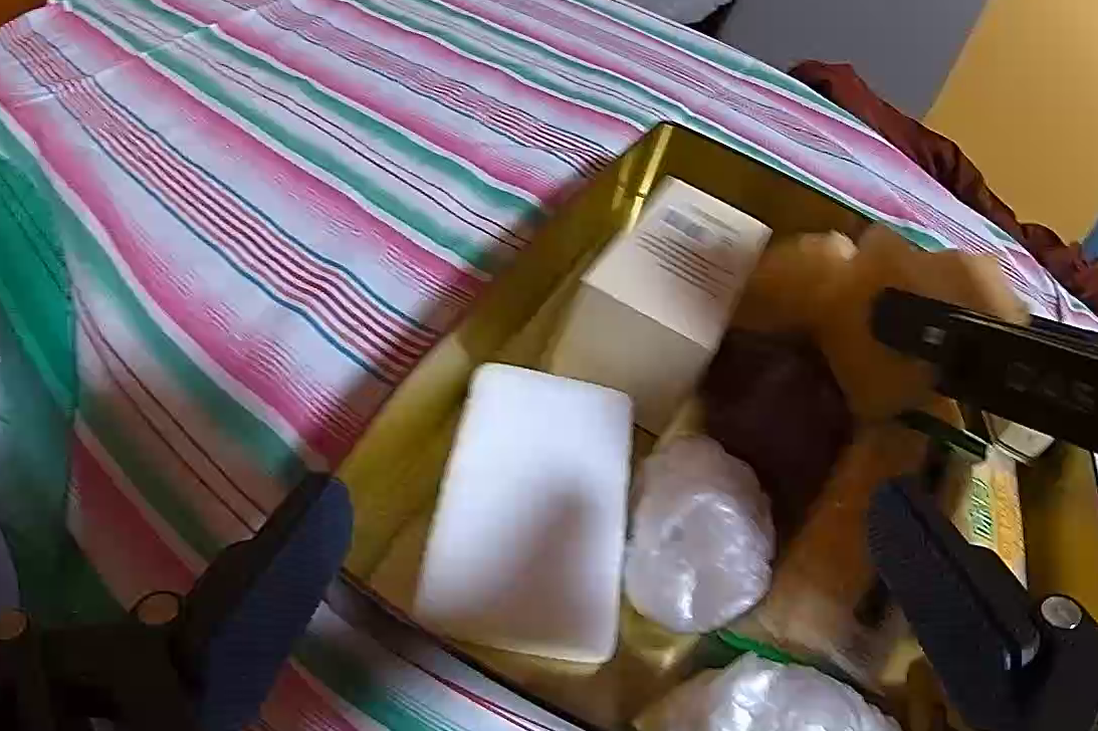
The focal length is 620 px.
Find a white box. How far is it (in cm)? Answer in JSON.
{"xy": [653, 306], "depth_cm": 21.1}
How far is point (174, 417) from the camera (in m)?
0.179
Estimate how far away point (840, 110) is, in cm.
51.0
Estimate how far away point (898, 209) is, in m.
0.426
